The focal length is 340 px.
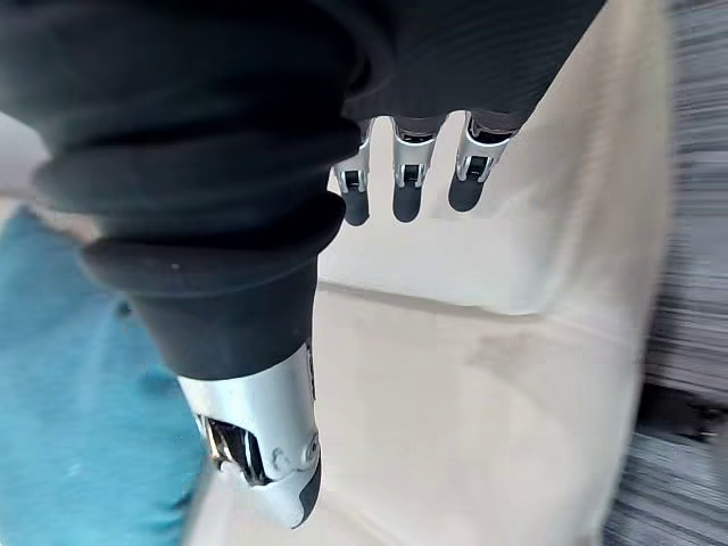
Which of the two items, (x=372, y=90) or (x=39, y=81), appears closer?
(x=39, y=81)

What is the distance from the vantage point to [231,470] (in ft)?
0.22

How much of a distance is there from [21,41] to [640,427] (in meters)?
0.28

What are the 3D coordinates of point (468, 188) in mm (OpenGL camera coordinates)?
(52, 45, -159)

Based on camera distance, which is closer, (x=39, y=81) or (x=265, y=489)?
(x=39, y=81)

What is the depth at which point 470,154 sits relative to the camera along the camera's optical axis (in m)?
0.14

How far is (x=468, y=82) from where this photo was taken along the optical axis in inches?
2.42

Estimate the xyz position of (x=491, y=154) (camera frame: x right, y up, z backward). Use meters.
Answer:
(0.053, 0.051, -0.133)

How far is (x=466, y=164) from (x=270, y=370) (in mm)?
122

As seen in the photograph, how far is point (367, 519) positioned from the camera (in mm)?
262

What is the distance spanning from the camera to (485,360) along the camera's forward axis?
0.764 ft

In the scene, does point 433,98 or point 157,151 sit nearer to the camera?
point 157,151

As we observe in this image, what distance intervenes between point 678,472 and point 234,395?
24.0 centimetres

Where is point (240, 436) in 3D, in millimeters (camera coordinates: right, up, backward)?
(-22, -29, -66)

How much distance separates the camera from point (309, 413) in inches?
2.98

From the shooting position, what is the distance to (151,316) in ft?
0.19

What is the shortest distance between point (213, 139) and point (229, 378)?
0.135 ft

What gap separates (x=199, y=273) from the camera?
2.06 inches

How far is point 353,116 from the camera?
6.9 centimetres

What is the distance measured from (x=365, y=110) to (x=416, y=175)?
98 mm
